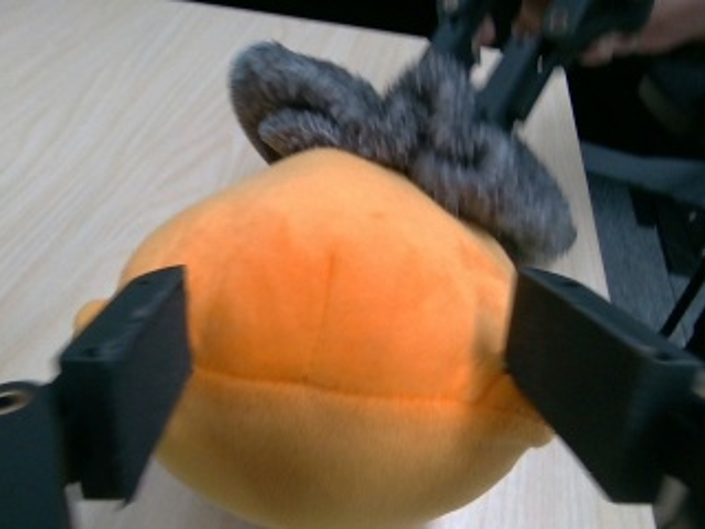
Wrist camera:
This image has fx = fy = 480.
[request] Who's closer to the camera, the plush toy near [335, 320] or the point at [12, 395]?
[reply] The point at [12, 395]
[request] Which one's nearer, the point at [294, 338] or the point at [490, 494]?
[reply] The point at [294, 338]
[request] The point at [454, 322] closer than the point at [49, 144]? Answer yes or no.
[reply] Yes
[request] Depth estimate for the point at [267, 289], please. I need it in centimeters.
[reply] About 9 centimeters
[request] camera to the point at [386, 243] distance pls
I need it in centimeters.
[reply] About 10 centimeters
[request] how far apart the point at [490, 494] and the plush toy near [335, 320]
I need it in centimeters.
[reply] About 13 centimeters
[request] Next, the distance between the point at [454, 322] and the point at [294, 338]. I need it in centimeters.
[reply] About 3 centimeters
